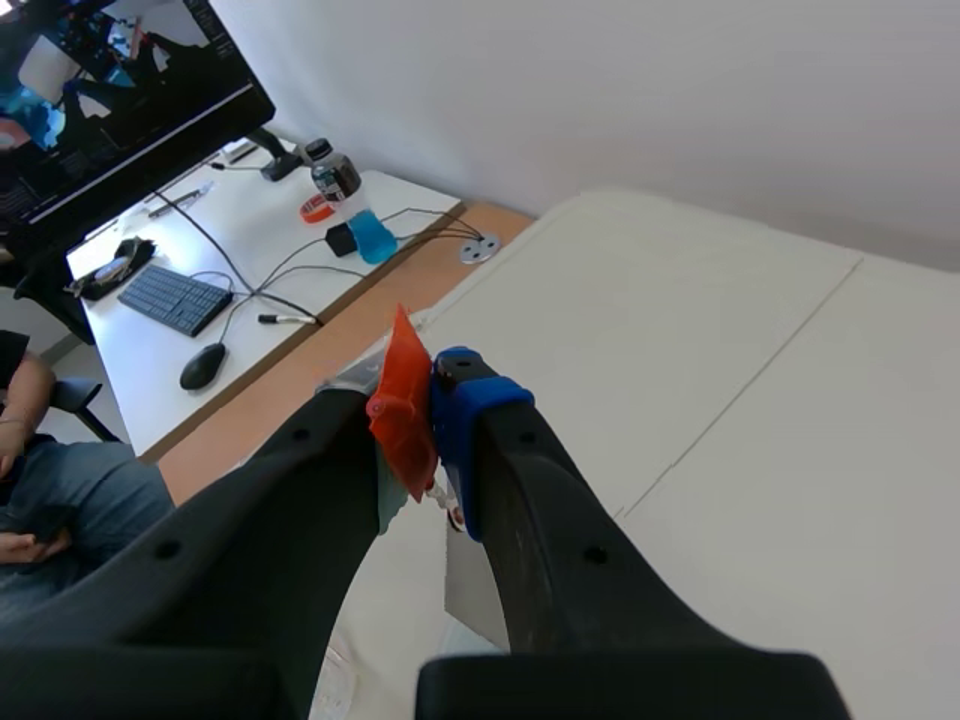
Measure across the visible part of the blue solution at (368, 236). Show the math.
True size ~ 9.1 cm
Opposite edges: (351, 217), (388, 257)
Apparent size = sqrt((388 - 351)**2 + (257 - 217)**2) = 54 px
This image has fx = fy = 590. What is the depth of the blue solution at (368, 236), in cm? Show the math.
Depth = focal length * true size / apparent size = 590 * 9.1 / 54 = 99.4 cm
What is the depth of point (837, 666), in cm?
26.3
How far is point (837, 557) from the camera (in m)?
0.293
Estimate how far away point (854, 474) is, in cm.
31.7
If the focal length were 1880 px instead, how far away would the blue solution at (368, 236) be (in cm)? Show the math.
Depth = focal length * true size / apparent size = 1880 * 9.1 / 54 = 316.8 cm
